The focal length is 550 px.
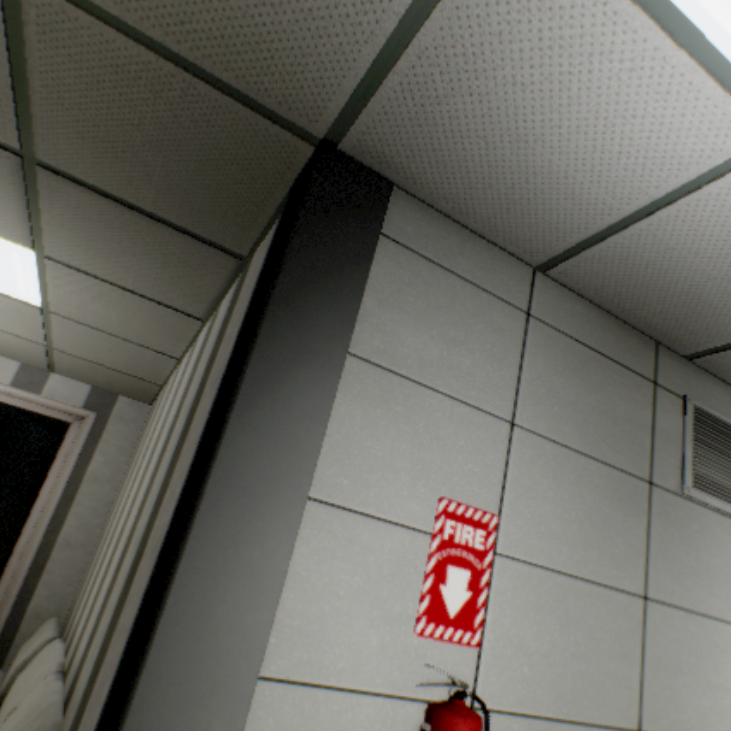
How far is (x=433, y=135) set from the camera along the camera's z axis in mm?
1817

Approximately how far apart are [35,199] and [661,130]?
278 cm

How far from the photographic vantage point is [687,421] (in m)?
2.55

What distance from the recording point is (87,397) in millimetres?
6056

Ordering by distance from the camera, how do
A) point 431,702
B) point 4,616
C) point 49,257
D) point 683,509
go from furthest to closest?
1. point 4,616
2. point 49,257
3. point 683,509
4. point 431,702

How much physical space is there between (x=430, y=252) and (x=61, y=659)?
11.5ft

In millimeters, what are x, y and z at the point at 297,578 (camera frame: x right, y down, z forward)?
(-190, 612, 1581)

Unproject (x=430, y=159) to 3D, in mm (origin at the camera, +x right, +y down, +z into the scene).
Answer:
(230, -708, 1917)

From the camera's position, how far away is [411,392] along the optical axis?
6.26 ft

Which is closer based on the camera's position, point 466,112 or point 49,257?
point 466,112

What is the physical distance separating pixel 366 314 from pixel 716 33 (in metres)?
1.21

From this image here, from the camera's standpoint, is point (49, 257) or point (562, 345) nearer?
point (562, 345)

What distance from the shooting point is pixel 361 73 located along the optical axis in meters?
1.68

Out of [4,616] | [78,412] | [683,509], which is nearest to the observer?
[683,509]

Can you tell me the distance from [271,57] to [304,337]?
843 millimetres

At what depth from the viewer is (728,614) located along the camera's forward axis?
2.38 metres

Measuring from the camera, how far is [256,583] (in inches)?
59.0

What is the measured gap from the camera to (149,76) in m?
1.92

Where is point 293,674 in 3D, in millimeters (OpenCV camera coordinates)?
(-192, 854, 1510)

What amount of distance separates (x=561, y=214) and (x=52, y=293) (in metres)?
3.42

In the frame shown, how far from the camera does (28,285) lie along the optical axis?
3.88 metres

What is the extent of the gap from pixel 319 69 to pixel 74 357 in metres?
4.40

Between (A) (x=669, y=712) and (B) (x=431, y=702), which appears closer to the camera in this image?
(B) (x=431, y=702)
